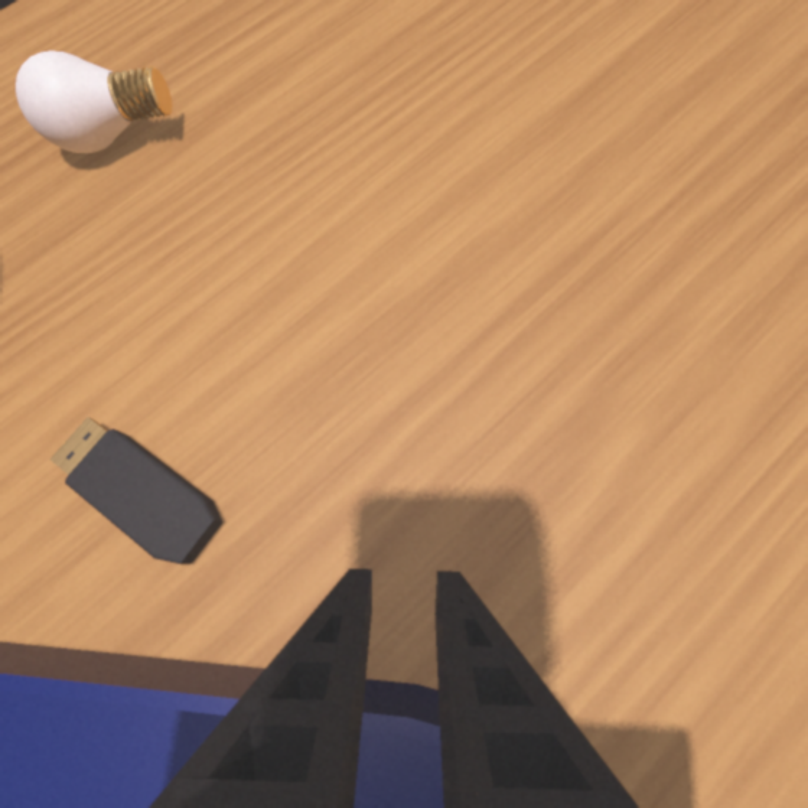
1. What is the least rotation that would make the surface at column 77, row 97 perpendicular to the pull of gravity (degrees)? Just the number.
54
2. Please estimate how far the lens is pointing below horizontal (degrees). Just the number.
70
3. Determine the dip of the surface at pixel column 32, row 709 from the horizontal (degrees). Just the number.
0
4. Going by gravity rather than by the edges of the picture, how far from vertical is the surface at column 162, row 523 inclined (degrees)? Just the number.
90
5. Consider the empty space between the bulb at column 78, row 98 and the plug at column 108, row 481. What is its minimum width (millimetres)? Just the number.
95
